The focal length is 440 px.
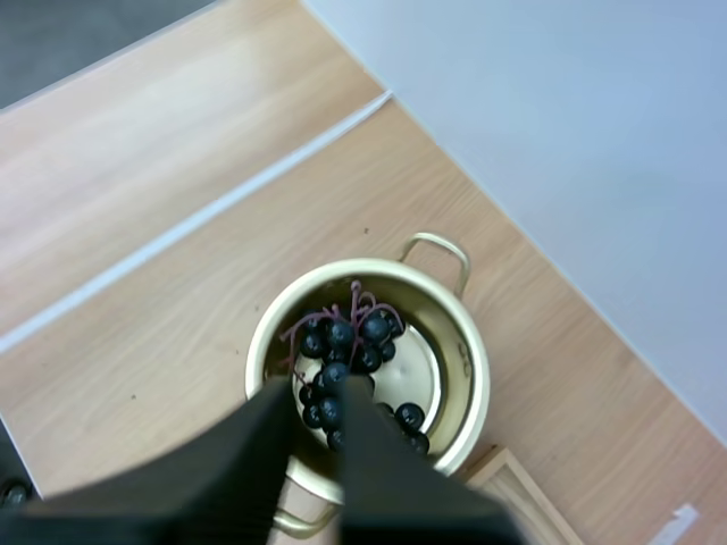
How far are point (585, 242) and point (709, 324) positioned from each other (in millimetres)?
100

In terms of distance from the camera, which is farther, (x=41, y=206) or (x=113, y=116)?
(x=113, y=116)

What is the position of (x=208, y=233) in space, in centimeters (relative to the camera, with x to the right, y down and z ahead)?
(-14.7, -4.0, 40.9)

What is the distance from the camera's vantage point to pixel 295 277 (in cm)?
39.7

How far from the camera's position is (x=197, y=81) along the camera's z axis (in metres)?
0.466

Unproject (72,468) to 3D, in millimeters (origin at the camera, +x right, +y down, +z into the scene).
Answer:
(-229, 149, 340)

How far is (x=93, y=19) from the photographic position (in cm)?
142.8

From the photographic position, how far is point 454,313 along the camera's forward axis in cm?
31.3

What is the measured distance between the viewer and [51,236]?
0.403 meters

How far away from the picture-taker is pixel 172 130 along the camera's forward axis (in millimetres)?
445

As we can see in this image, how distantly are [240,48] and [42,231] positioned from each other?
0.275 metres

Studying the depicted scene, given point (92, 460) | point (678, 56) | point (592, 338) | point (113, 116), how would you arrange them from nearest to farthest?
1. point (678, 56)
2. point (92, 460)
3. point (592, 338)
4. point (113, 116)

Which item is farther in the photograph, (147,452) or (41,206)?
(41,206)

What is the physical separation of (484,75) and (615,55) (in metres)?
0.112

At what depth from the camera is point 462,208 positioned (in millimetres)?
425

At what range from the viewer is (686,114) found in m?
0.227

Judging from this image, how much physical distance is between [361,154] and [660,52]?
0.269m

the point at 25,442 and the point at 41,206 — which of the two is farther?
the point at 41,206

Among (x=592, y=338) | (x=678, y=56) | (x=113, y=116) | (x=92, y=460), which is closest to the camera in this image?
(x=678, y=56)

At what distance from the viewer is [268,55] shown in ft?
1.575

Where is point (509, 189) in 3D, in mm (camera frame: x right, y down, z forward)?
(128, -78, 396)

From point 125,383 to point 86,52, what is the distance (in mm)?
1472

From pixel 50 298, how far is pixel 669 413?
540 millimetres
